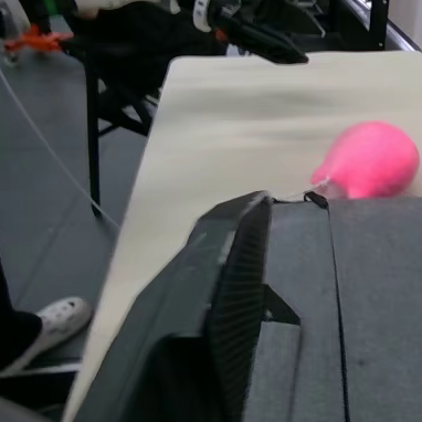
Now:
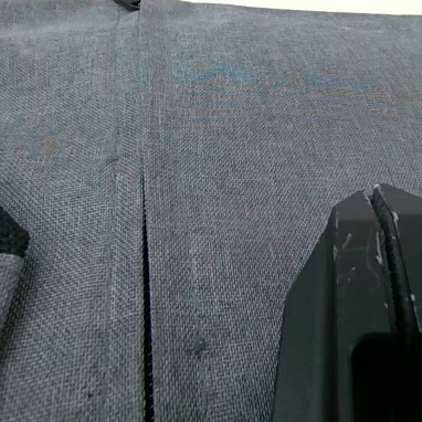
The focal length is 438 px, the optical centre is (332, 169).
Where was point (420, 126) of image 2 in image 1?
out of view
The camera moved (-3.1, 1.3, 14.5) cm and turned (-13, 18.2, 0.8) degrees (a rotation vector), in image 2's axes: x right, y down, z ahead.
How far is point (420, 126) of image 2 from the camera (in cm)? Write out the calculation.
Same point in image 1: out of view, so can't triangulate
Depth by eye ≈ 13.9 cm
